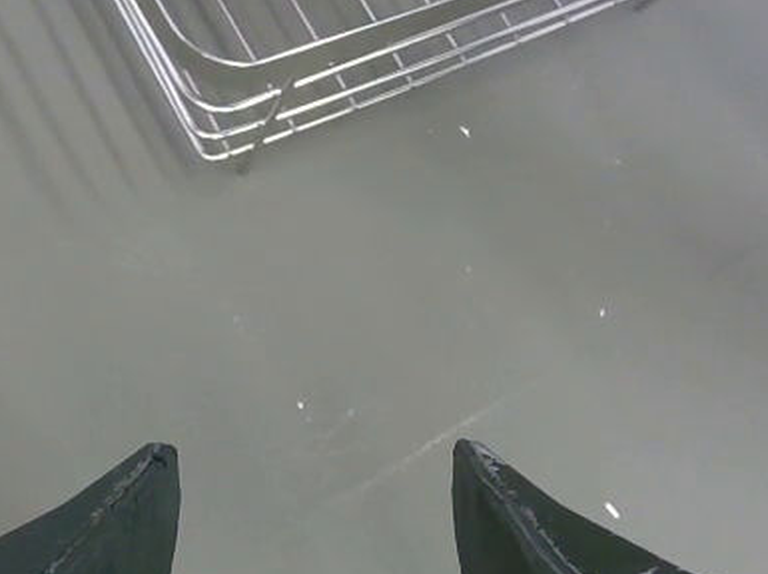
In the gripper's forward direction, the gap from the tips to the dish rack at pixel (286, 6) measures 282 millimetres.
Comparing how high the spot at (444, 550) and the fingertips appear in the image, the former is lower.
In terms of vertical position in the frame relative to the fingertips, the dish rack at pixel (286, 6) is further up.
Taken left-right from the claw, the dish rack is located 14 millimetres to the left.
